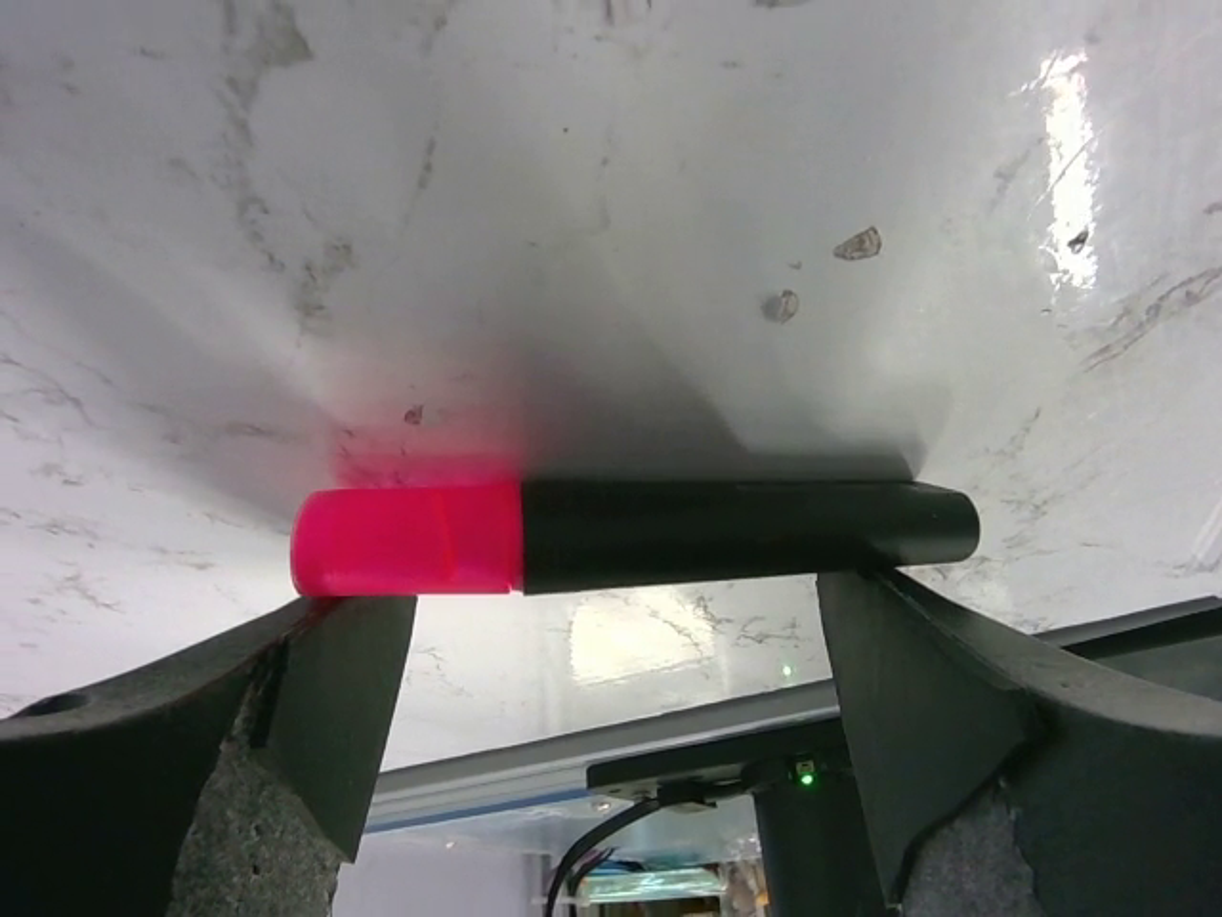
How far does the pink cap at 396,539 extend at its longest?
I'd guess 1.4 inches.
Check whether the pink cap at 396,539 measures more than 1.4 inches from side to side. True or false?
false
